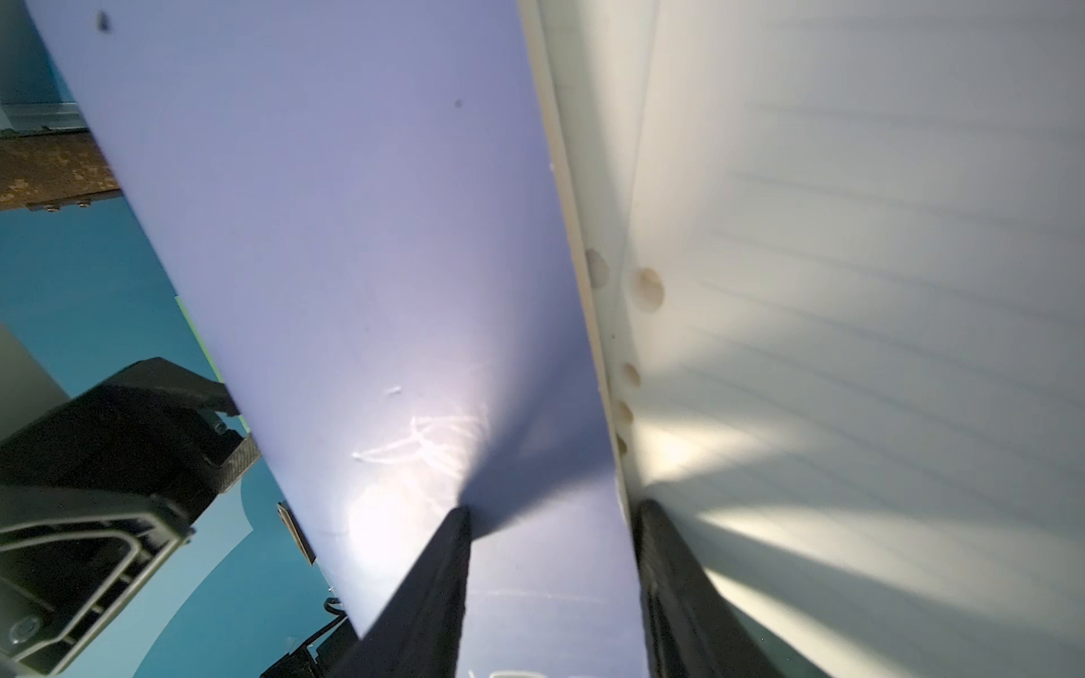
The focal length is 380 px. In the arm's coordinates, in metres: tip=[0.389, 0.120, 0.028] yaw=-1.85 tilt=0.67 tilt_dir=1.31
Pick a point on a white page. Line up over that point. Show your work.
White page: at (879, 293)
Spot straight below the gripper: (543, 543)
Offset right in the picture ≈ 0.043 m
Offset up in the picture ≈ 0.070 m
Picture right, in the arm's axes = (cos(yaw), sin(yaw)) = (cos(-1.85), sin(-1.85)) = (-0.276, -0.961)
Picture up, in the arm's axes = (-sin(yaw), cos(yaw)) = (0.961, -0.276)
Move = offset right × picture right + offset up × picture up = 0.043 × (-0.276, -0.961) + 0.070 × (0.961, -0.276) = (0.055, -0.061) m
Target = tip + move = (0.389, 0.120) + (0.055, -0.061) = (0.444, 0.059) m
Length of the move = √(0.055² + (-0.061)²) = 0.082 m
Already lined up (within 0.02 m)? 0.082 ≥ 0.02, so no
